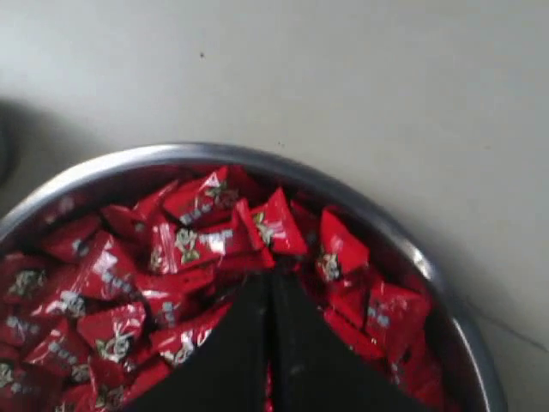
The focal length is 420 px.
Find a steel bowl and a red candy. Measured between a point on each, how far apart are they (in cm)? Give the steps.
Steel bowl: at (123, 175), depth ≈ 17.3 cm
Red candy: at (111, 330), depth ≈ 18.4 cm
Difference in the image plane ≈ 6.7 cm
Depth difference = 18.4 - 17.3 = 1.1 cm
Straight-line distance = √(difference in the image plane² + depth difference²) = √(6.7² + 1.1²) = 6.8 cm
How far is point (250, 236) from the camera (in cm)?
16.5
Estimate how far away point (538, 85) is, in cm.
18.3
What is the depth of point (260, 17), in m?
0.199
